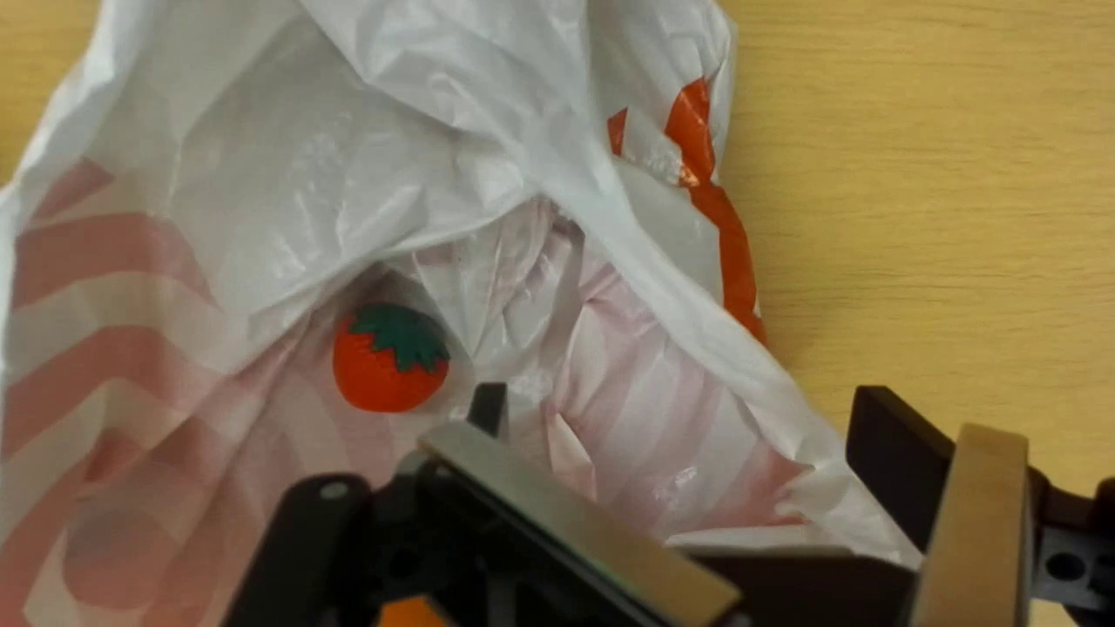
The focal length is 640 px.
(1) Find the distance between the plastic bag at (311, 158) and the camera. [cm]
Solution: 25.2 cm
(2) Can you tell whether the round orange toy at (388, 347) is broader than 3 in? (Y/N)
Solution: N
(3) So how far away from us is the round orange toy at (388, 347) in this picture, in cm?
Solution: 24.6 cm
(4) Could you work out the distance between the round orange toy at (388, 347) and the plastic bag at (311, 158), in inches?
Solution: 3.2 in
